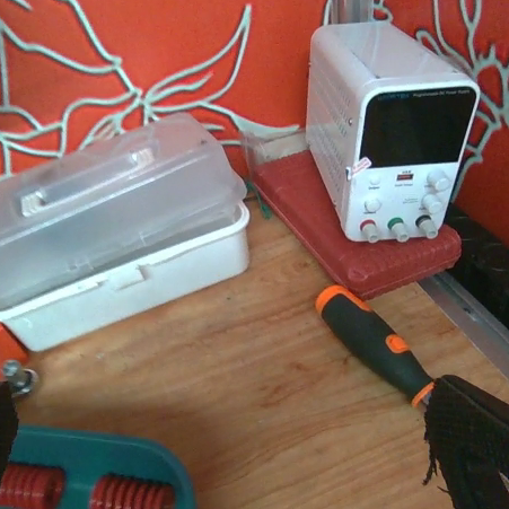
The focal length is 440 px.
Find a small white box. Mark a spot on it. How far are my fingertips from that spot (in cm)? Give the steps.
Where the fingertips would meet: pixel (220, 398), depth ≈ 9.6 cm
Small white box: pixel (211, 254), depth ≈ 43.7 cm
Ahead = object depth - fingertip depth = 43.7 - 9.6 = 34.1 cm
Right of the fingertips ≈ -0.6 cm
Down from the fingertips ≈ -2.6 cm
Total distance = √(ahead² + right² + down²) = √(34.1² + (-0.6)² + (-2.6)²) = 34.2 cm
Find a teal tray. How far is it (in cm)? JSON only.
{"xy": [88, 455], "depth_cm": 31.0}
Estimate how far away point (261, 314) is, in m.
0.429
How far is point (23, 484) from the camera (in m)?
0.318
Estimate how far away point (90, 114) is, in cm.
51.1
